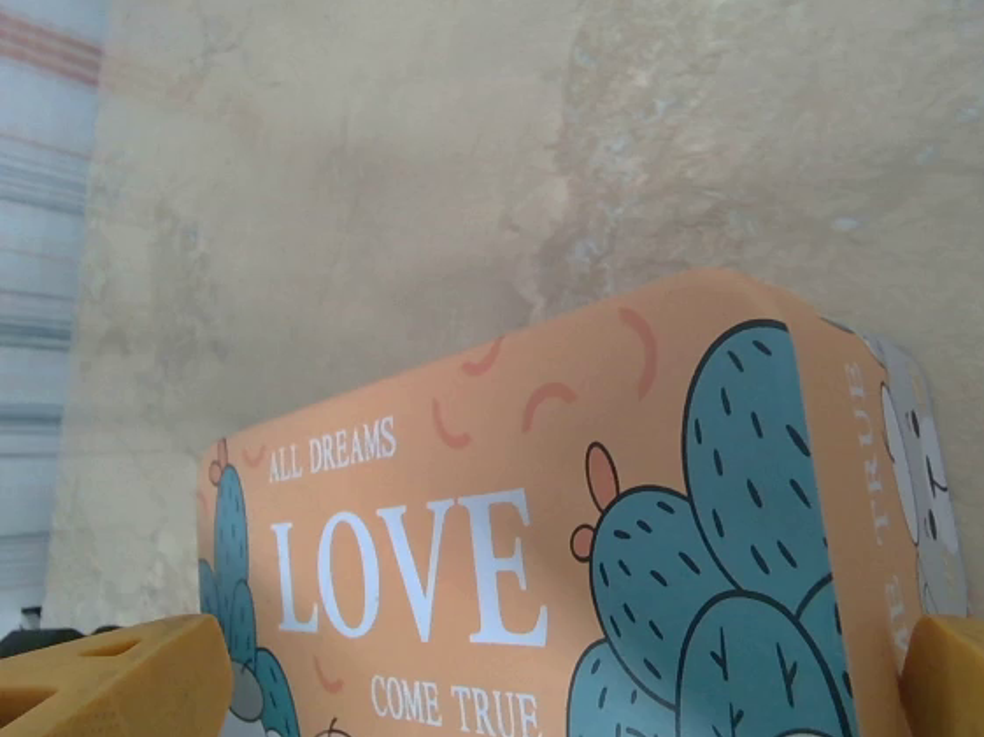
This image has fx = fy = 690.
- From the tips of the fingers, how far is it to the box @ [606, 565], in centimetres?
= 1.3
